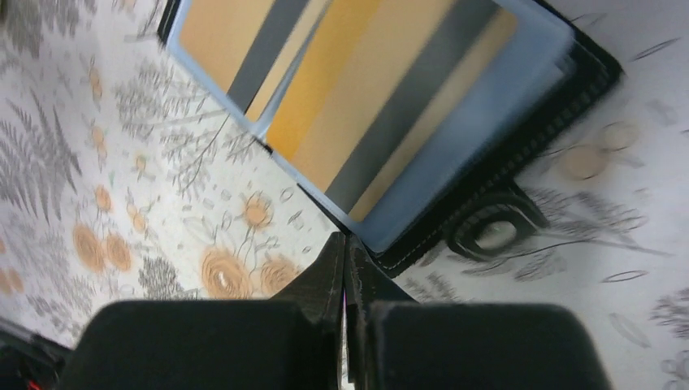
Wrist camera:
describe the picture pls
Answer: A dark gripper points at a black-edged item with tan, orange, dark grey and blue-grey stripes and a black loop or tab at one side, lying on a white floral-patterned surface.
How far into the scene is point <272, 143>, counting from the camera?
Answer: That's 5.6 inches.
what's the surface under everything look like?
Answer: It's a white surface printed with grey and tan flowers and leaves.
